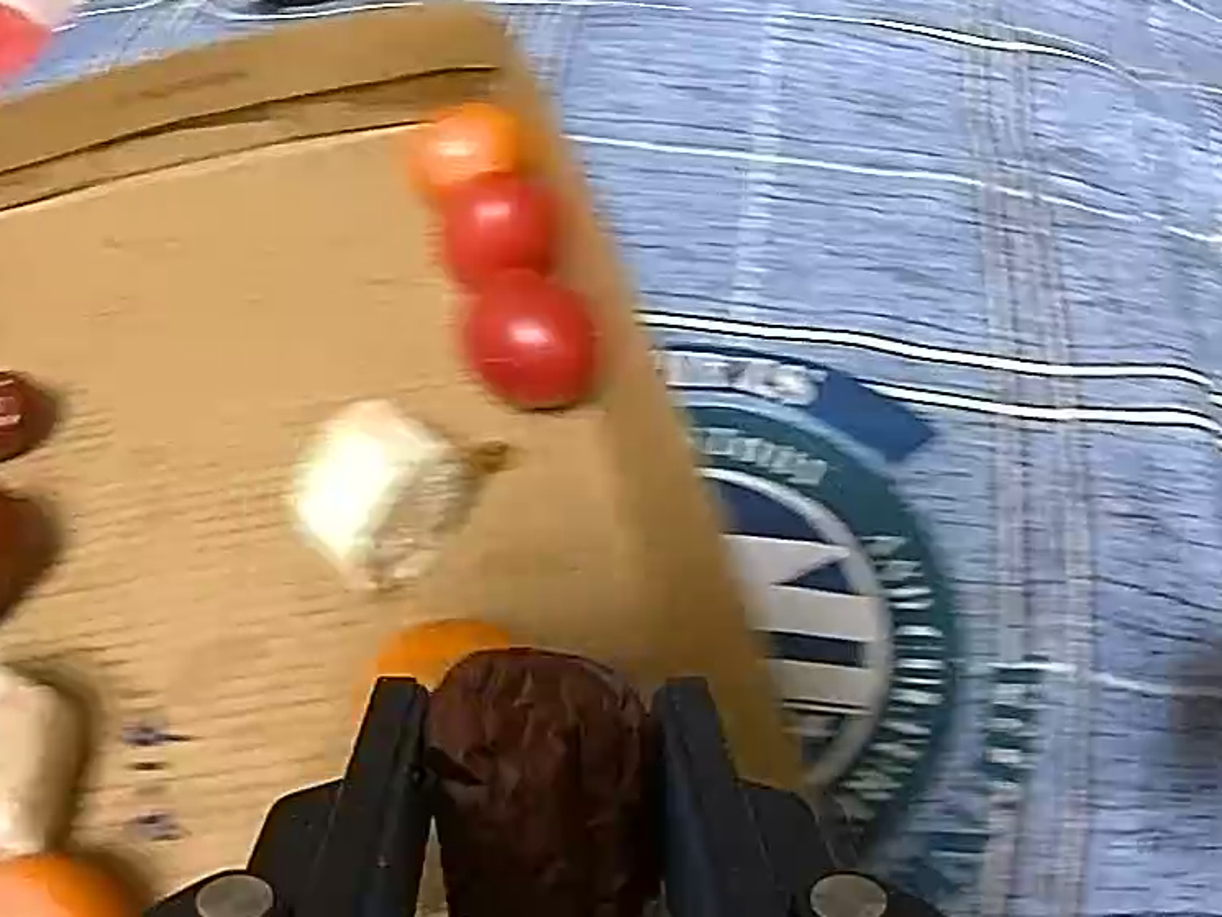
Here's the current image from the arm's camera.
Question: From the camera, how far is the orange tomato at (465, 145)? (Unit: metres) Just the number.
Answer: 0.255

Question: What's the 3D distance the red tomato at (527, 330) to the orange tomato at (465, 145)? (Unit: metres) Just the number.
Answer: 0.069

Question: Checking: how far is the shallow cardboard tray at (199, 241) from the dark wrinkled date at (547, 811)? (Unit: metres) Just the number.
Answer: 0.221

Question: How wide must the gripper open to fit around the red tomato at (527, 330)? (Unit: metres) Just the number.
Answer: 0.029

